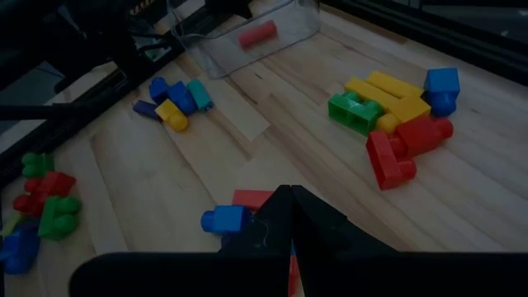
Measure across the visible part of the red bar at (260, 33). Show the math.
Physical size: about 7.8 cm
Opposite edges: (239, 43), (276, 26)
Size in pixels = sqrt((276 - 239)^2 + (43 - 26)^2) = 41 px
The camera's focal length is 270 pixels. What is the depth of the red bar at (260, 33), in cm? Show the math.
Distance = focal length * physical size / size in pixels = 270 * 7.8 / 41 = 51.4 cm
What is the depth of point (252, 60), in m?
0.499
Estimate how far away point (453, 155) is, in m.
0.313
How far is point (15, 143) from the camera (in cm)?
54.9
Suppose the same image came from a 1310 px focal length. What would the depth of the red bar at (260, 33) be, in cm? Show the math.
Distance = focal length * physical size / size in pixels = 1310 * 7.8 / 41 = 249.2 cm
